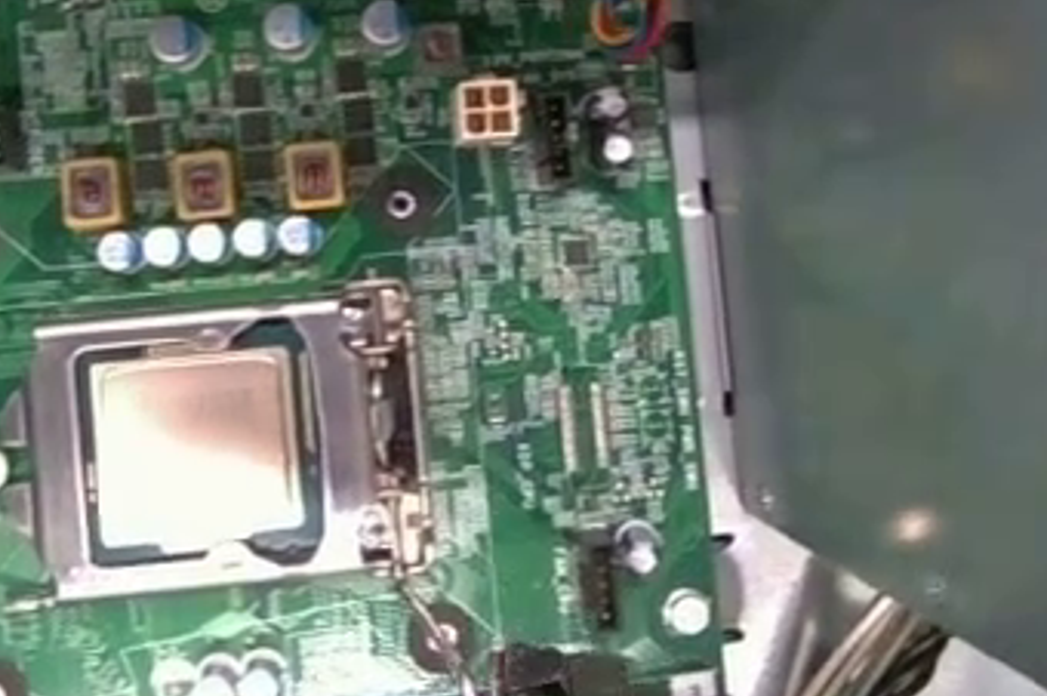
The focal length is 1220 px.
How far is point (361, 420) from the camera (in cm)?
20.7
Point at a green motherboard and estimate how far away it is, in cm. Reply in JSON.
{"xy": [201, 284], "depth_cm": 20.8}
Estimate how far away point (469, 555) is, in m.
0.212
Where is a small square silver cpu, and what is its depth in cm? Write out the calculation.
Position in the image: (195, 445)
Opposite edges: (97, 457), (297, 446)
Span in pixels = √((297 - 97)² + (457 - 446)²) = 200 px
True span ≈ 3.3 cm
Distance = focal length · true span / span in pixels = 1220 · 3.3 / 200 = 20.1 cm
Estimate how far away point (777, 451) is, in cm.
20.8
